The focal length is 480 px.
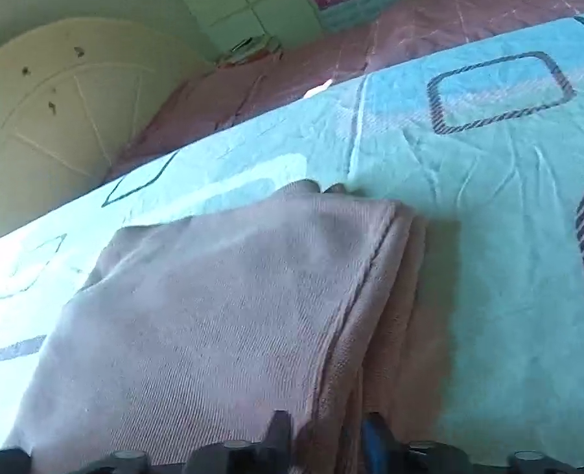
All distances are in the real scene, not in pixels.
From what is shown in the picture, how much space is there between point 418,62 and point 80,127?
1400mm

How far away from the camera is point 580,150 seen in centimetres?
24.1

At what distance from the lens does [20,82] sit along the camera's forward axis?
133.2 cm

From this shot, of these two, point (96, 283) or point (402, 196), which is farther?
point (96, 283)

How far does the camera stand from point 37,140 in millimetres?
1364

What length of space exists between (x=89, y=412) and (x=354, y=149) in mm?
255

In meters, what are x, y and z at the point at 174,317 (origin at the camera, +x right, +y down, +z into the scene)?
(-0.063, 0.042, 0.253)

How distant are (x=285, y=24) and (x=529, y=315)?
2.434 m

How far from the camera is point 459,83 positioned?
0.365 metres

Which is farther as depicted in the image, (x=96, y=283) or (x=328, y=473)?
(x=96, y=283)

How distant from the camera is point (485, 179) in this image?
264 mm

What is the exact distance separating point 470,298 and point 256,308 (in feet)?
0.329

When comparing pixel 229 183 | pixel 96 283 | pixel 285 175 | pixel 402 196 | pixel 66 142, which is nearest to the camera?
pixel 402 196

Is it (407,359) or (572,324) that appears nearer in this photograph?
(572,324)

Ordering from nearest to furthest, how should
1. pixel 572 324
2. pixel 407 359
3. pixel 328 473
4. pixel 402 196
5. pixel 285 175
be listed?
pixel 328 473, pixel 572 324, pixel 407 359, pixel 402 196, pixel 285 175

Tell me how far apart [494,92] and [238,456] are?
329mm

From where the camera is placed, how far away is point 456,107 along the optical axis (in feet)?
1.110

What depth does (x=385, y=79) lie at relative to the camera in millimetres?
437

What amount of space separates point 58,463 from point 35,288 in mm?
372

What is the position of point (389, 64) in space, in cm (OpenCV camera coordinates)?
(23.0, -43.1, 112.7)

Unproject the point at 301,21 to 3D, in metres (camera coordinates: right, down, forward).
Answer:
(0.029, -1.106, 2.299)

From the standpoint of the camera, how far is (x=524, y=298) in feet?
0.629

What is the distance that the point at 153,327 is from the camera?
10.01 inches
